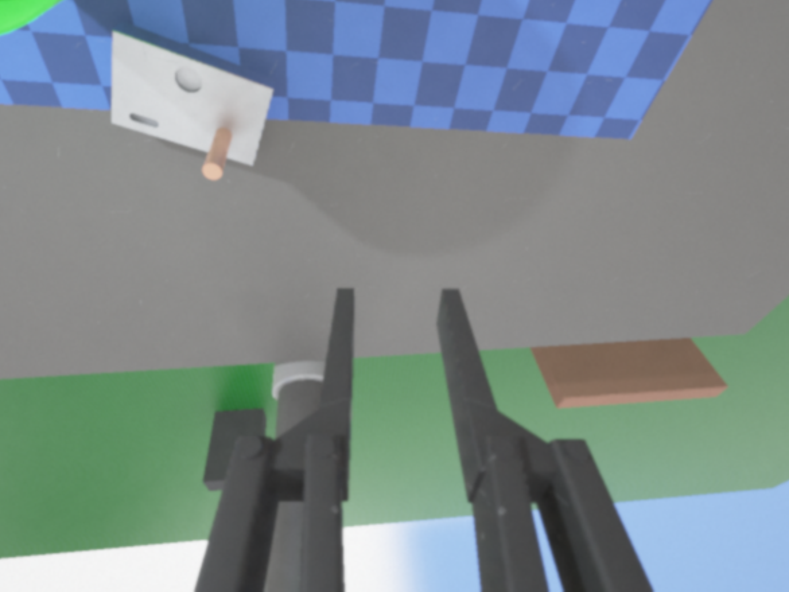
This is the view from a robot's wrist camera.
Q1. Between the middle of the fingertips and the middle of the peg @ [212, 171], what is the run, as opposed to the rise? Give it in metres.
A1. 0.101

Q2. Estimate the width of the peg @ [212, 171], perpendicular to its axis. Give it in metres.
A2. 0.012

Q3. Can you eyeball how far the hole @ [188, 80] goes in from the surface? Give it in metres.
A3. 0.005

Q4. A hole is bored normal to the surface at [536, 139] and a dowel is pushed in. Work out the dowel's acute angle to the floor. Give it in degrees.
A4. 89

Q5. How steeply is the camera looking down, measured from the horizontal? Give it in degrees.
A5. 41

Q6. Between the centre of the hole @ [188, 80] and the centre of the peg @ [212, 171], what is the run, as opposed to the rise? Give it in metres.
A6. 0.041

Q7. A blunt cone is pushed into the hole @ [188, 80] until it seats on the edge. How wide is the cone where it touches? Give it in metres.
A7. 0.017

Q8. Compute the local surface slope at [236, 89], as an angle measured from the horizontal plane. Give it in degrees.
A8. 0

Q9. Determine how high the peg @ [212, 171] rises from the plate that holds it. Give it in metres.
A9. 0.048

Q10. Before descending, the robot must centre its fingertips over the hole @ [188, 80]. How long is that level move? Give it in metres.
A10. 0.107

